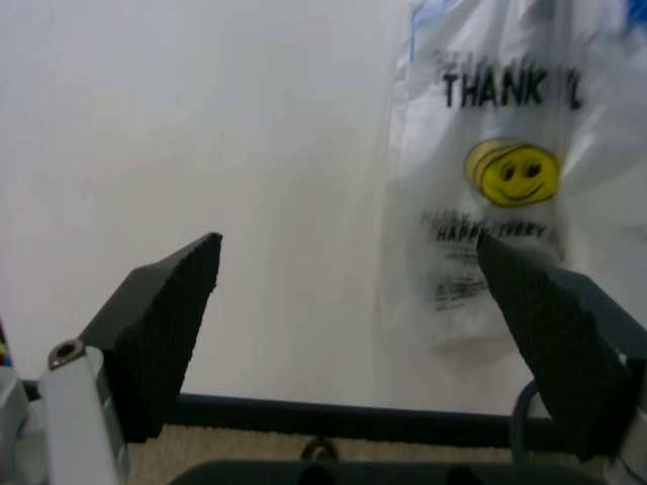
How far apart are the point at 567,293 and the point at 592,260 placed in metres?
0.52

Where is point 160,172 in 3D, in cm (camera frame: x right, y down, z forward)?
(-23.1, -7.5, 45.8)

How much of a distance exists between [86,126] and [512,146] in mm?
564

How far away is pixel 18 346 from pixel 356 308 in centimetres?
57.1

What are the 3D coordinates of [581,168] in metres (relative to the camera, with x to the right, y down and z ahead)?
(0.302, -0.066, 0.383)

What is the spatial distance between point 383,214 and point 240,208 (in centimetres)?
20.2

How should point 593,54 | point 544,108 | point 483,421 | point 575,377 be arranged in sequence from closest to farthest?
point 575,377 < point 593,54 < point 544,108 < point 483,421

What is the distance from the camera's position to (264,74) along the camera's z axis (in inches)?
16.55

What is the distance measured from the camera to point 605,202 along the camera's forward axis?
45.6 centimetres

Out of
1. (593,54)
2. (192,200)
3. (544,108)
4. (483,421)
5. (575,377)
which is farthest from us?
(483,421)

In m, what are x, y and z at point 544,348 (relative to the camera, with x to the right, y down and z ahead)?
(0.061, 0.022, 0.090)

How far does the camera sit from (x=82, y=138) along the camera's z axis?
0.45m

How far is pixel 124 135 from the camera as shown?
0.45 m

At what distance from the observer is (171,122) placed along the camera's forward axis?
440mm

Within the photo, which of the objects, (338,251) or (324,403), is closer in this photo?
(338,251)

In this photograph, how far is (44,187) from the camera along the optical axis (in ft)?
1.54

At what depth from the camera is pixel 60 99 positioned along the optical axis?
0.44 meters

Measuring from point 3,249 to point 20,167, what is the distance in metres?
0.11

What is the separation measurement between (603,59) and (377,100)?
238 mm

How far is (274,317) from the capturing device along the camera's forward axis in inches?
20.24

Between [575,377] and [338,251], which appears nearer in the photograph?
[575,377]

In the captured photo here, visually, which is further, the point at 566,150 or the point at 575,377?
the point at 566,150

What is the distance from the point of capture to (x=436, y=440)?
1.850 ft
